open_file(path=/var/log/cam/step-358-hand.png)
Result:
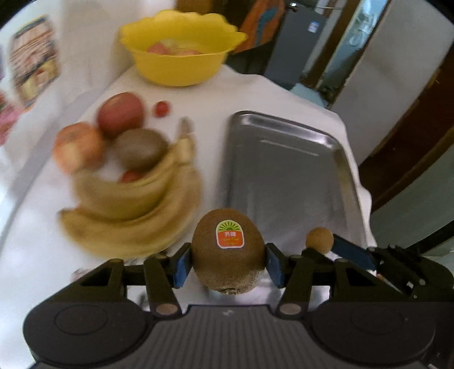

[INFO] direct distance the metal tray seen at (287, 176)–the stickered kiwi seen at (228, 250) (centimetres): 19
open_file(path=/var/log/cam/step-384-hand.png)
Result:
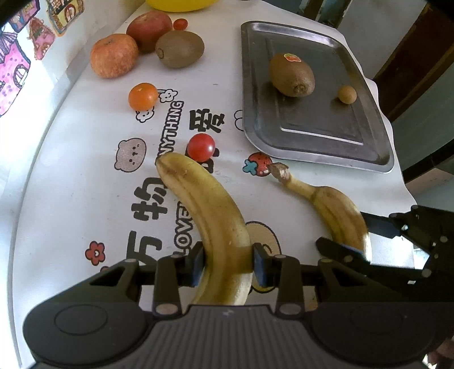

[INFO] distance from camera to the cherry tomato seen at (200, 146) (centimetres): 18
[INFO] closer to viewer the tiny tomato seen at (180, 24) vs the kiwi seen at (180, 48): kiwi
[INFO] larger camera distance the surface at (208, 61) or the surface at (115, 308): surface at (208, 61)
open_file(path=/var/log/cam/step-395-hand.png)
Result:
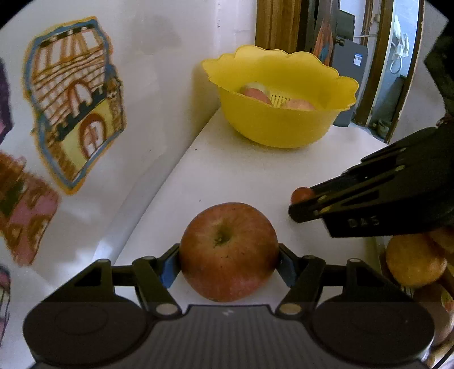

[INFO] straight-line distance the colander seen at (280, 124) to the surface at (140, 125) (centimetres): 15
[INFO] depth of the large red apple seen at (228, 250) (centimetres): 12
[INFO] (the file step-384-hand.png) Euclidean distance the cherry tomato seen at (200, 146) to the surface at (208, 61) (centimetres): 16
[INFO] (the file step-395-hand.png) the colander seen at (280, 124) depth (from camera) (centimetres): 22
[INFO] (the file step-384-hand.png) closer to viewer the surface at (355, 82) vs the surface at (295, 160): surface at (295, 160)
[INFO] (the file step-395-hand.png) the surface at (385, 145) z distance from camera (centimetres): 33
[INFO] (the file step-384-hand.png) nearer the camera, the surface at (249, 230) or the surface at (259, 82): surface at (249, 230)
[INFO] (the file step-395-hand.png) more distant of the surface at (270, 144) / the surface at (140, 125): surface at (270, 144)
